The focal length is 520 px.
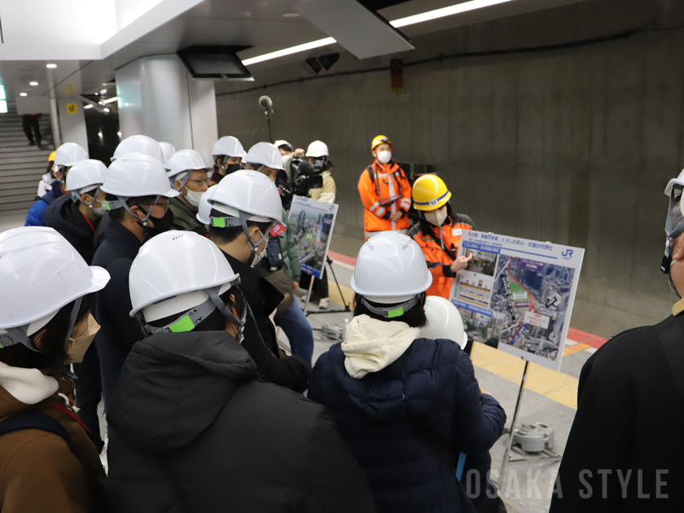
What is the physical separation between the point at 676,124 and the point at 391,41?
3.22 meters

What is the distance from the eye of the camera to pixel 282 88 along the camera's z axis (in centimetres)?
1337

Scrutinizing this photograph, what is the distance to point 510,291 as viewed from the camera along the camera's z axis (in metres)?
3.28

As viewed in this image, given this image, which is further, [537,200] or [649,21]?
[537,200]

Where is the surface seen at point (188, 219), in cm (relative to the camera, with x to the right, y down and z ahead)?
(-116, -28, 390)

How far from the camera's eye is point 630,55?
19.0 ft

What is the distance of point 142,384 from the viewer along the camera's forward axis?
3.72ft

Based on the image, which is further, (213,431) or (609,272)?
(609,272)

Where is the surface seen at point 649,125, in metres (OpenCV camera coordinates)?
(3.37, -1.43, 5.67)

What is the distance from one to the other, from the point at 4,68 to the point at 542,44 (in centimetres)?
806

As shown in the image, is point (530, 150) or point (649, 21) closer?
point (649, 21)

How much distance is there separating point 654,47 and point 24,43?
792cm

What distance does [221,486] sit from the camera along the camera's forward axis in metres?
1.08

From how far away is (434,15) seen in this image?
5.52 m

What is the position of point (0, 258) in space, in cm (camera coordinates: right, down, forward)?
(-94, 1, 143)

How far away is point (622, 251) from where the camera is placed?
6.21 m

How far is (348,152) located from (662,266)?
10.3 m

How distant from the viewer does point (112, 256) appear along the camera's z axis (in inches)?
105

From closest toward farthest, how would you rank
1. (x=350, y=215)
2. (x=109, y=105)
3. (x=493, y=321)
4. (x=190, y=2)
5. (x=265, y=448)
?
(x=265, y=448) → (x=493, y=321) → (x=190, y=2) → (x=350, y=215) → (x=109, y=105)

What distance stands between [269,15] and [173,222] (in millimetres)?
2439

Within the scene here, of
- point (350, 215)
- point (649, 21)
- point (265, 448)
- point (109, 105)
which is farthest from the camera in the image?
point (109, 105)

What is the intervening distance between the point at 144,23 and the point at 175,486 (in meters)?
5.60

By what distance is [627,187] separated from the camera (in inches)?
237
